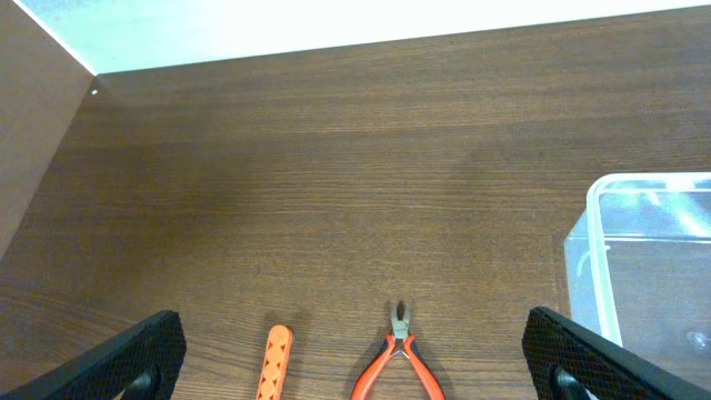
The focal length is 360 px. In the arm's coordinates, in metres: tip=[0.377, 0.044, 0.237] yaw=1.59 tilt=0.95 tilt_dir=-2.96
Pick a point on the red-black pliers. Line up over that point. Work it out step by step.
Red-black pliers: pixel (396, 338)
Where the gripper would land: (414, 368)
Offset right in the picture ≈ -0.016 m
Offset up in the picture ≈ 0.024 m
Picture right, in the arm's axes = (cos(yaw), sin(yaw)) = (cos(1.59), sin(1.59)) = (-0.019, 1.000)
Picture up, in the arm's axes = (-sin(yaw), cos(yaw)) = (-1.000, -0.019)
Move = offset right × picture right + offset up × picture up = -0.016 × (-0.019, 1.000) + 0.024 × (-1.000, -0.019) = (-0.024, -0.016) m
New position = tip + move = (0.377, 0.044) + (-0.024, -0.016) = (0.353, 0.028) m
Length of the move = √((-0.024)² + (-0.016)²) = 0.029 m
Lined up to begin with (within 0.02 m)? 0.029 ≥ 0.02, so no
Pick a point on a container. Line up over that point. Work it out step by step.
Container: pixel (638, 242)
Where the gripper would land: (414, 368)
Offset right in the picture ≈ 0.202 m
Offset up in the picture ≈ 0.100 m
Picture right, in the arm's axes = (cos(yaw), sin(yaw)) = (cos(1.59), sin(1.59)) = (-0.019, 1.000)
Picture up, in the arm's axes = (-sin(yaw), cos(yaw)) = (-1.000, -0.019)
Move = offset right × picture right + offset up × picture up = 0.202 × (-0.019, 1.000) + 0.100 × (-1.000, -0.019) = (-0.104, 0.200) m
New position = tip + move = (0.377, 0.044) + (-0.104, 0.200) = (0.273, 0.244) m
Length of the move = √((-0.104)² + 0.200²) = 0.225 m
Lined up to begin with (within 0.02 m)? 0.225 ≥ 0.02, so no
